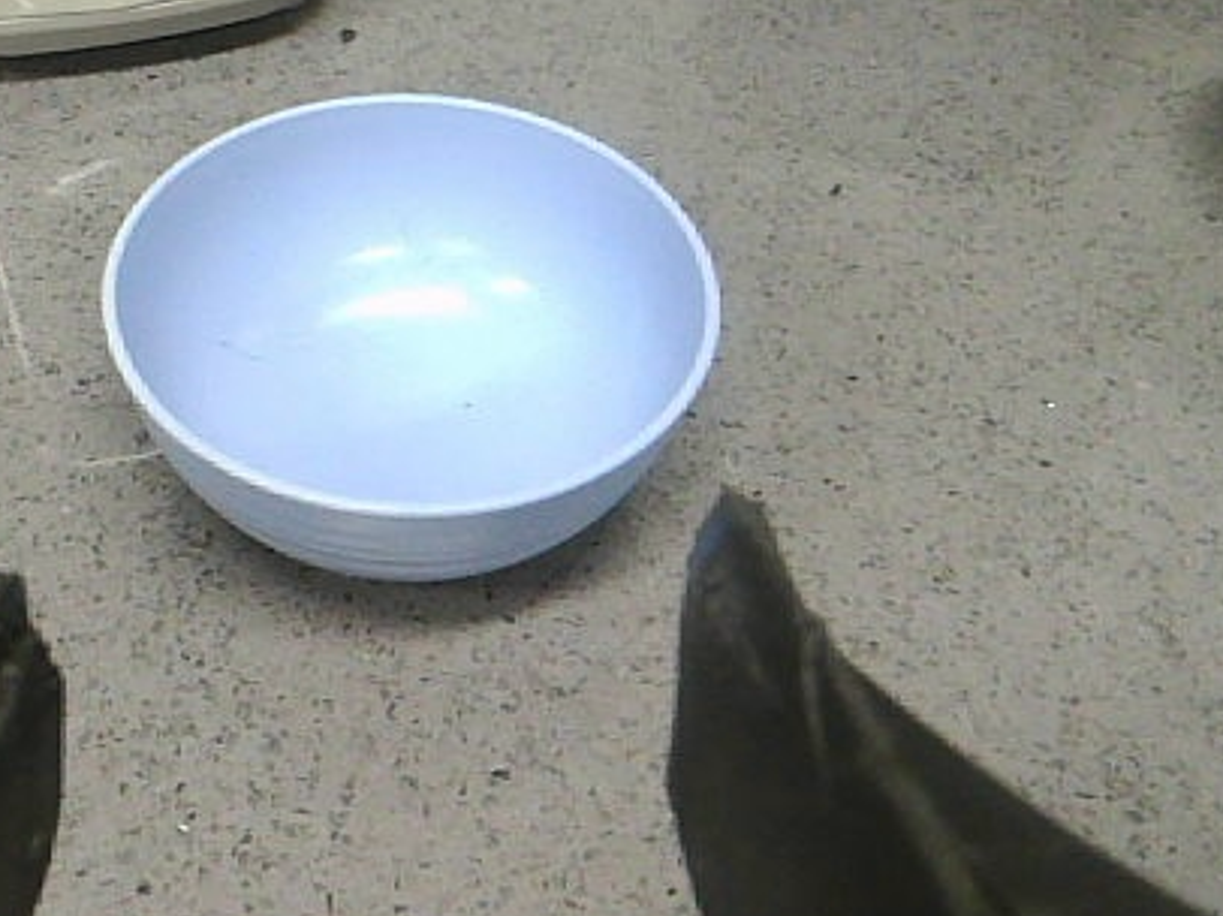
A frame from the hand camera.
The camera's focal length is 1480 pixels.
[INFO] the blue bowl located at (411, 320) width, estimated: 126 mm.
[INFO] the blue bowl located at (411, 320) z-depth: 376 mm.
